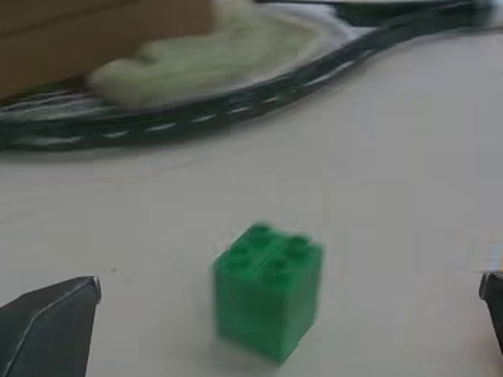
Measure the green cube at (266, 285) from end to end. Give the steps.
Physical size: about 4.6 cm
Edge pixels: (240, 347), (289, 234)
Size in the image = sqrt((289 - 240)^2 + (347 - 234)^2) = 123 px
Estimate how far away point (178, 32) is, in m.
0.408
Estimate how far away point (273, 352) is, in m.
0.202
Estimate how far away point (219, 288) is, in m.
0.202
